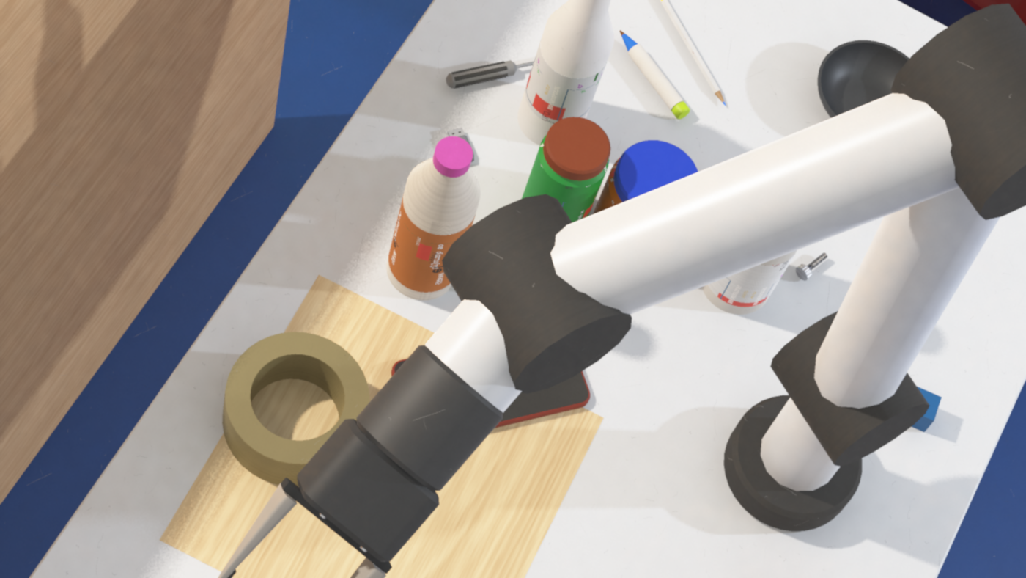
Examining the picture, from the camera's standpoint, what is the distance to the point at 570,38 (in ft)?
5.83

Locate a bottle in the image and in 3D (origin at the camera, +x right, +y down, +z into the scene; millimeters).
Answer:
(432, 219), at (-64, -55, 1697)

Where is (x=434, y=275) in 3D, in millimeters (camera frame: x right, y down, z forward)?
(-66, -11, 1778)

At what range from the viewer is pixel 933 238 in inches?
52.52

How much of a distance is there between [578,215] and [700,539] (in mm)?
294

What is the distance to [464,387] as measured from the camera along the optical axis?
1305 mm

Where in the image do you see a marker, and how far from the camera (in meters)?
[656, 78], 1.948 meters

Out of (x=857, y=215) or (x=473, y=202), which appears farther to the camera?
(x=473, y=202)

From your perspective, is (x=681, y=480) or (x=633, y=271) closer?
(x=633, y=271)

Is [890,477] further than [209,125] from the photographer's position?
No

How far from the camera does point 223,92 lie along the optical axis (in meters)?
2.52

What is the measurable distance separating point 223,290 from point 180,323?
2.85 inches

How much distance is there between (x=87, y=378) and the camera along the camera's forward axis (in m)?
2.61

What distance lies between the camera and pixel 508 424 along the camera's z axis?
177.5 cm

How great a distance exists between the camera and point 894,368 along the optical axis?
5.026ft

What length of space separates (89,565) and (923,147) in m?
0.78

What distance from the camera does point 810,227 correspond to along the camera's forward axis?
4.134 feet

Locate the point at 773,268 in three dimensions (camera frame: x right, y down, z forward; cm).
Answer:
(22.0, -1.7, 179.1)

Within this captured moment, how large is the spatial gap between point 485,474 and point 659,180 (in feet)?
0.95
